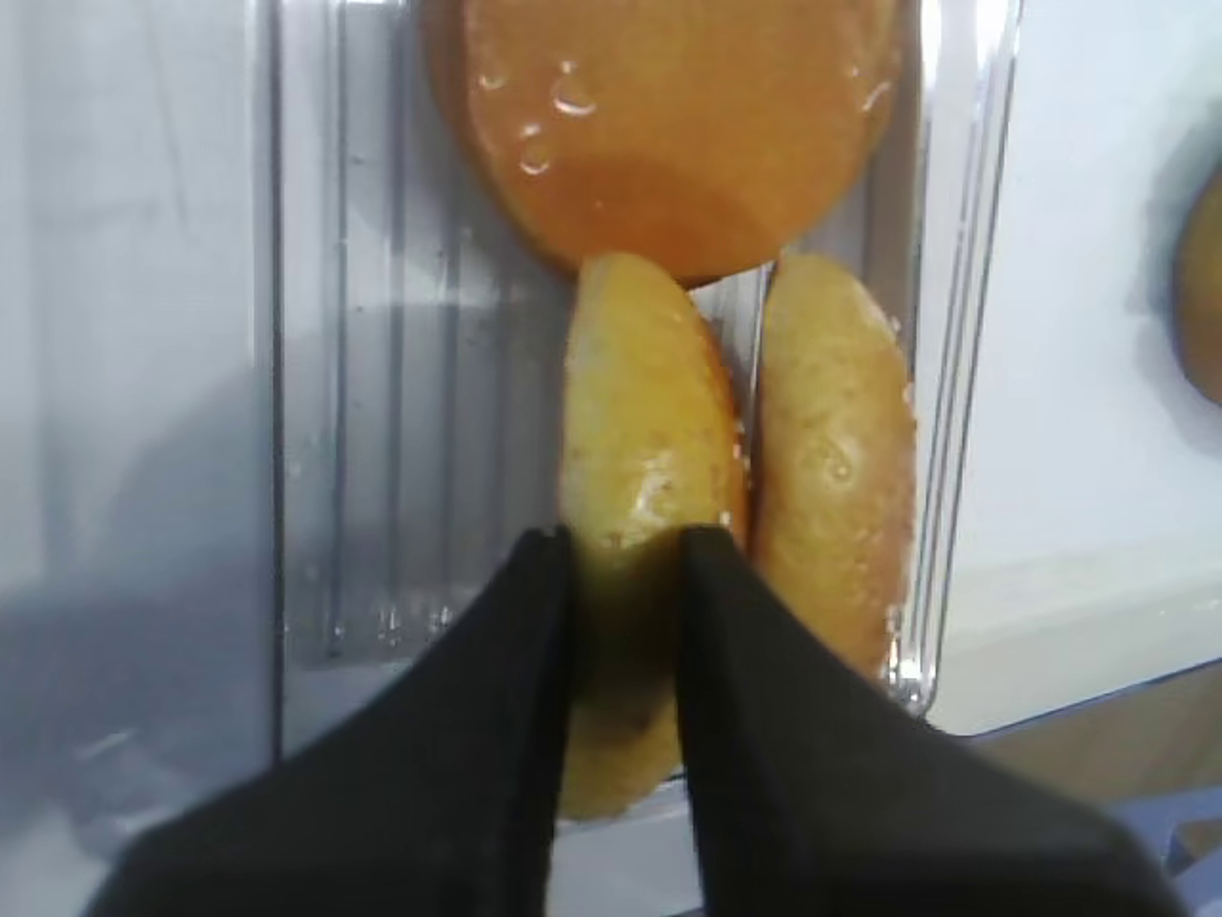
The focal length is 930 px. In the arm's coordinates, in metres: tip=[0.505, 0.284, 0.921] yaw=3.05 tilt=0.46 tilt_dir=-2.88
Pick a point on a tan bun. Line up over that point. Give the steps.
Tan bun: at (642, 421)
Where the gripper would land: (621, 630)
Error right in the image ~ 0.005 m
Error up in the image ~ 0.027 m
Image right, in the arm's axes = (cos(yaw), sin(yaw)) = (cos(3.05), sin(3.05)) = (-0.996, 0.091)
Image up, in the arm's axes = (-sin(yaw), cos(yaw)) = (-0.091, -0.996)
Move = error right * image right + error up * image up = 0.005 * (-0.996, 0.091) + 0.027 * (-0.091, -0.996) = (-0.007, -0.026) m
New position = tip + move = (0.505, 0.284) + (-0.007, -0.026) = (0.498, 0.258) m
Length of the move = sqrt((-0.007)**2 + (-0.026)**2) = 0.027 m
Lined up before the move (within 0.02 m)? 0.027 >= 0.02, so no
